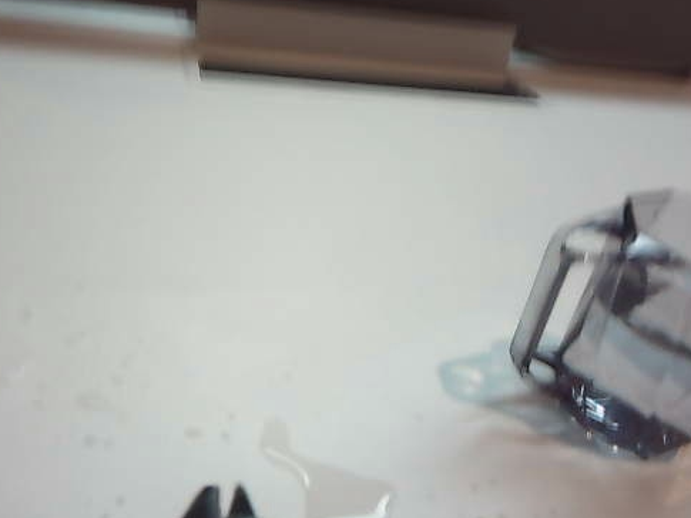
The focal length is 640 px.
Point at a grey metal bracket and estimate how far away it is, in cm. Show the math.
Position in the image: (352, 46)
Endpoints: (195, 31), (510, 55)
Apparent span = sqrt((510 - 195)^2 + (55 - 31)^2) = 316 px
Real span ≈ 37.5 cm
Distance = focal length * real span / apparent span = 640 * 37.5 / 316 = 75.9 cm
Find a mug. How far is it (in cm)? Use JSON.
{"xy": [630, 337], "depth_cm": 27.0}
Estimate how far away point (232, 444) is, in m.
0.265
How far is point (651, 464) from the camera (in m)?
0.292
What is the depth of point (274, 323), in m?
0.333
